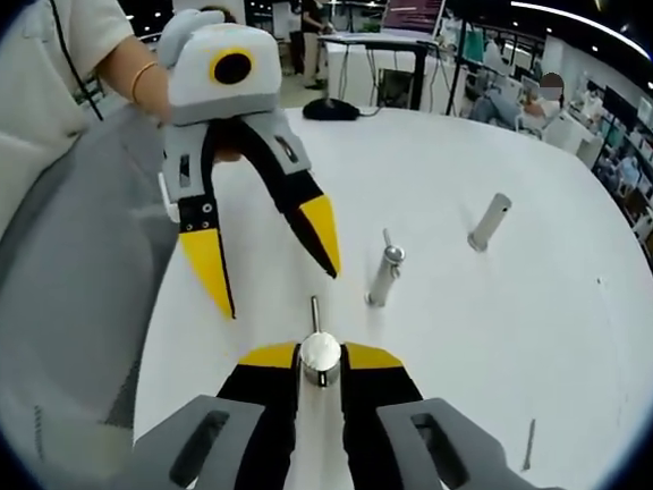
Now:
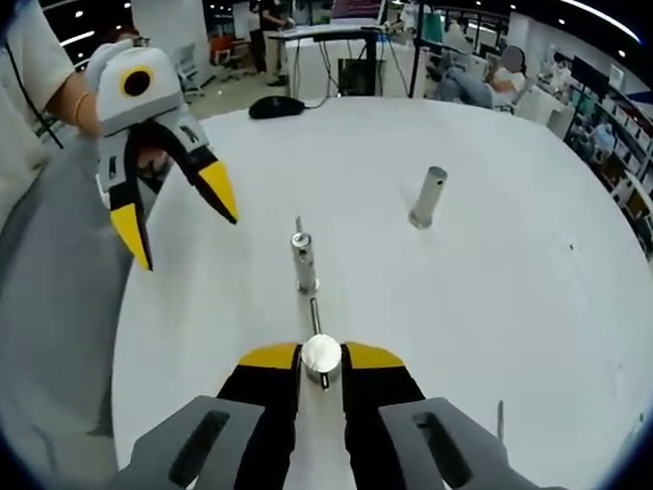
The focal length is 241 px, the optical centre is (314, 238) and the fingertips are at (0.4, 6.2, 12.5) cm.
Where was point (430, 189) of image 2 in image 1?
[493, 214]
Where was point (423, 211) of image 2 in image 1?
[482, 234]
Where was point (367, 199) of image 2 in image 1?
[431, 216]
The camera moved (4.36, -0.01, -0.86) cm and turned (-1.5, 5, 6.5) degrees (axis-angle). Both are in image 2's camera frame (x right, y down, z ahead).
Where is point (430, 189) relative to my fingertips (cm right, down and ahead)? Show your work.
In image 1: (493, 214)
Lens distortion: too large to triangulate
Depth ≈ 19.8 cm
Right of the camera ≈ 10.5 cm
Down from the camera ≈ -4.5 cm
From the fingertips = (right, down, depth) − fingertips = (10.5, -4.5, 19.8) − (0.4, 6.2, 12.5) = (10.1, -10.7, 7.3) cm
Between the fingers? no
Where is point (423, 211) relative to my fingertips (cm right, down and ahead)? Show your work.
In image 1: (482, 234)
Lens distortion: too large to triangulate
Depth ≈ 22.0 cm
Right of the camera ≈ 10.7 cm
Down from the camera ≈ -2.7 cm
From the fingertips = (right, down, depth) − fingertips = (10.7, -2.7, 22.0) − (0.4, 6.2, 12.5) = (10.3, -8.9, 9.5) cm
Between the fingers? no
